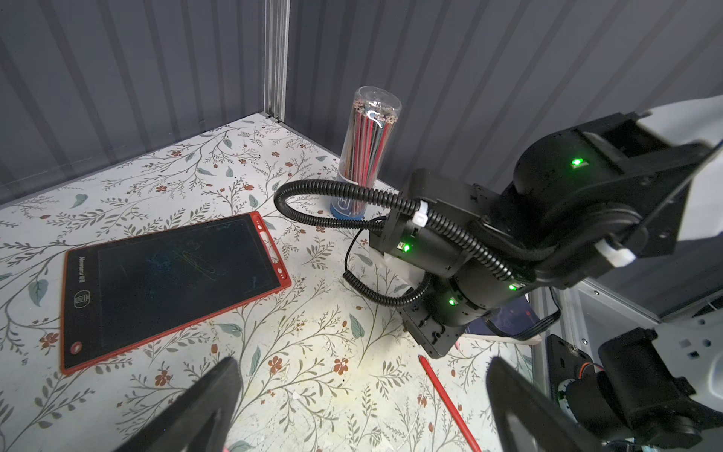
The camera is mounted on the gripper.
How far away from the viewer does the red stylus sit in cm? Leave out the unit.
32.3
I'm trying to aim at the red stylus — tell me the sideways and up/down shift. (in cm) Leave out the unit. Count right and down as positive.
8.9, 21.5
